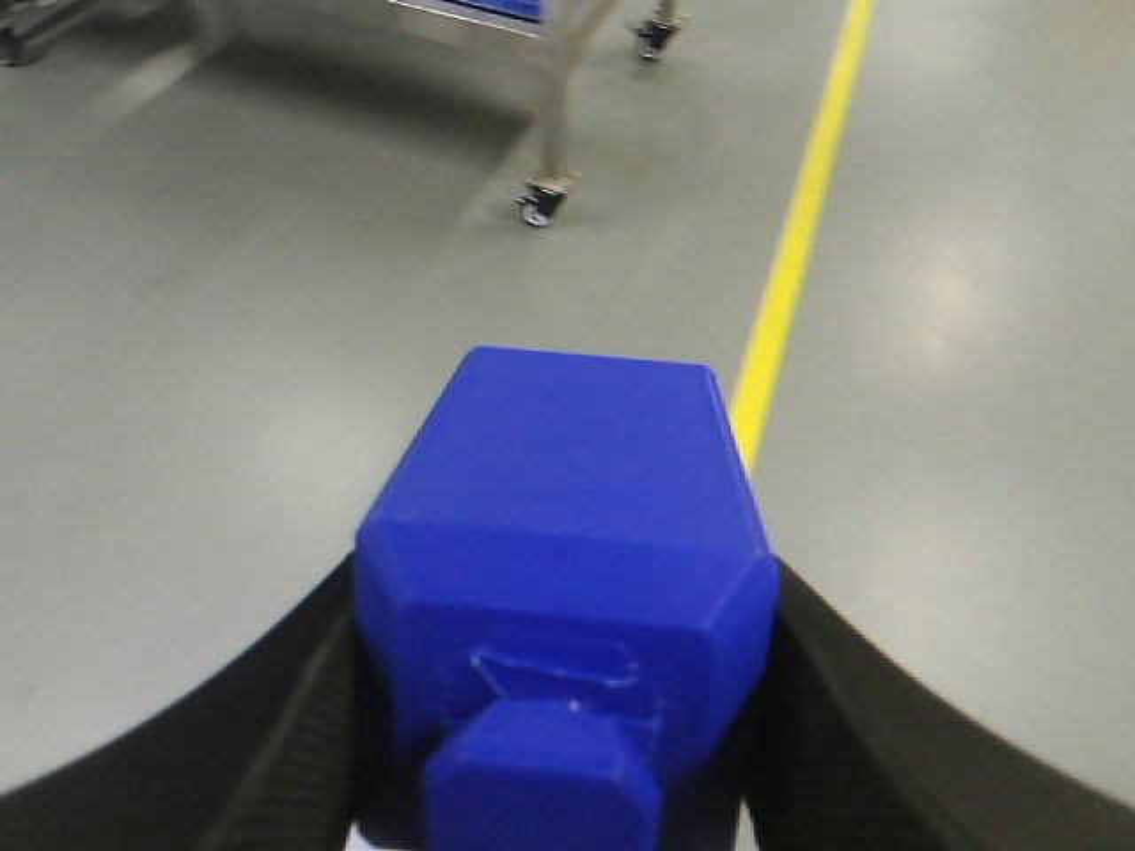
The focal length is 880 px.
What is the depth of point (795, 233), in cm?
181.8
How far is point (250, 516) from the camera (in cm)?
132.4
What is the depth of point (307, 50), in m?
2.19
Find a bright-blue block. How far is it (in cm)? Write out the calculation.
Position in the image: (561, 548)
Opposite edges: (357, 544), (776, 590)
Span in the image = √((776 - 357)² + (590 - 544)²) = 422 px
True span ≈ 5.0 cm
Distance from the camera = focal length · true span / span in the image = 880 · 5.0 / 422 = 10.4 cm
